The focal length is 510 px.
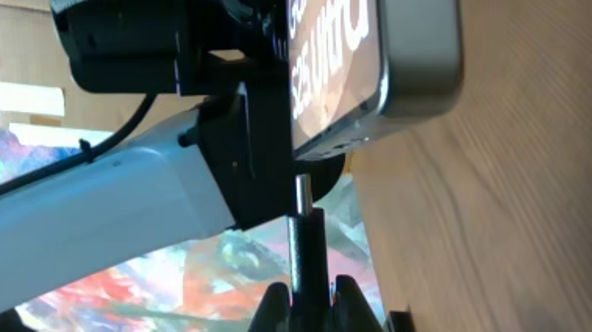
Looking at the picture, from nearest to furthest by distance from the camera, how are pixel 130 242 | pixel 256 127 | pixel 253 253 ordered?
pixel 256 127
pixel 130 242
pixel 253 253

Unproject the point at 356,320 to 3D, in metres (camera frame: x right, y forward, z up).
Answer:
(0.010, 0.081, -0.024)

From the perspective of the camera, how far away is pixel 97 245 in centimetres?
25.5

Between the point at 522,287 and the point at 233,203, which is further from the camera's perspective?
the point at 522,287

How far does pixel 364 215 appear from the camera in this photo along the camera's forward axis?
2.515 ft

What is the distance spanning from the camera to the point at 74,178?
0.25m

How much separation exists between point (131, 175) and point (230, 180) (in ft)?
0.15

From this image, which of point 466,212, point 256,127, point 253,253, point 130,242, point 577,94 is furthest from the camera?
point 253,253

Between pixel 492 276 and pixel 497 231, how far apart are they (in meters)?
0.04

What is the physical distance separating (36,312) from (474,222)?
3.367 ft

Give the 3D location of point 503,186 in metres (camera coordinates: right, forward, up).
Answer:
(0.162, 0.395, -0.016)

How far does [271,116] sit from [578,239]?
0.21 m

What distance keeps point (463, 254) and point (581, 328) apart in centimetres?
15.6

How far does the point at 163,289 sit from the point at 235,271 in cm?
16.1

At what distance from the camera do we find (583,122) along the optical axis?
31.2 centimetres

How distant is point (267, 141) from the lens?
0.24m

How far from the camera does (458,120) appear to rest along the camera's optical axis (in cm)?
48.5

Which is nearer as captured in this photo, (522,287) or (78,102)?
(522,287)

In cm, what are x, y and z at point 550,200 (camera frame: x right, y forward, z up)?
(16.9, 33.7, -2.3)

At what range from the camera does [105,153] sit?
0.848 ft

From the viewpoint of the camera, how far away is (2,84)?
2.586 feet

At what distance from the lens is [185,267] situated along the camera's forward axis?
104.5 centimetres

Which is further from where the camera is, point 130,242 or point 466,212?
point 466,212
